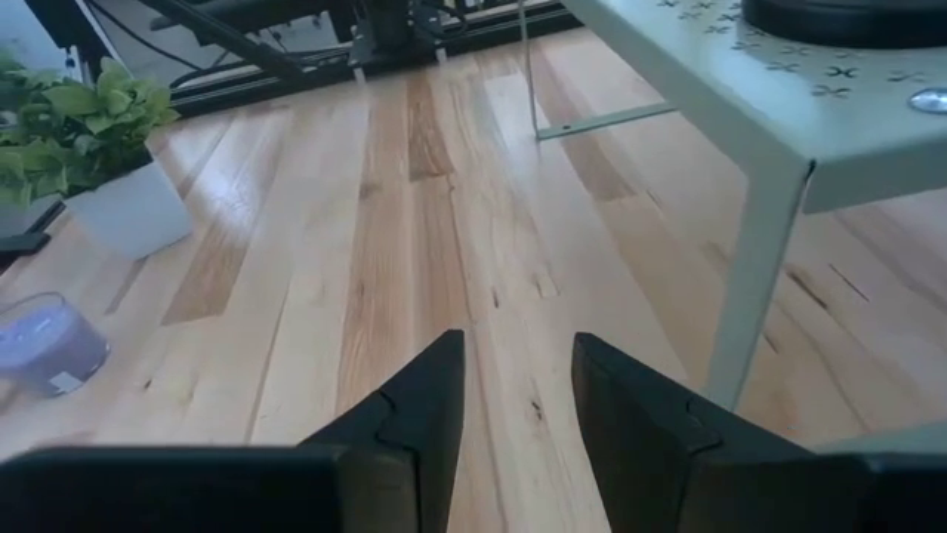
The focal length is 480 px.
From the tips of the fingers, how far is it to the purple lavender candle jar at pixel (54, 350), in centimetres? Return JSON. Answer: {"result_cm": 31.3}
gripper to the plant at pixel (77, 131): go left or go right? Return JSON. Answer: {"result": "left"}
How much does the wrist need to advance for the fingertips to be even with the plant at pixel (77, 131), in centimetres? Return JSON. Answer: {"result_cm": 23.0}
